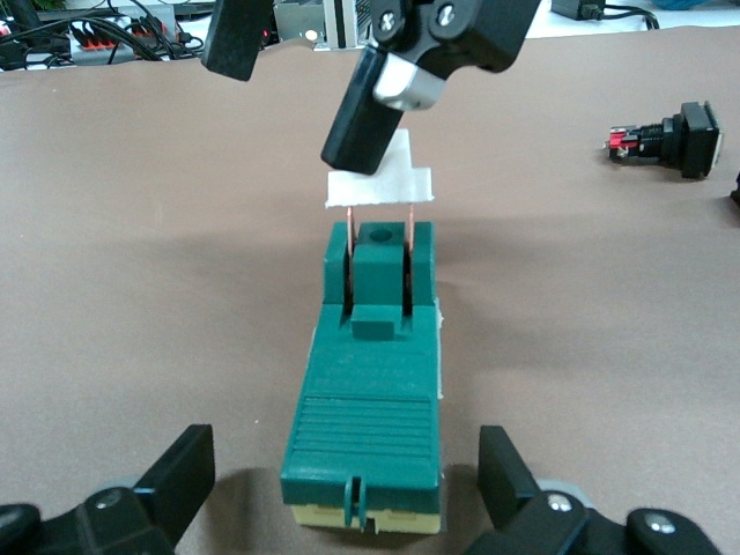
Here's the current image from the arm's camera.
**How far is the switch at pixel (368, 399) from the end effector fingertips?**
1.6 in

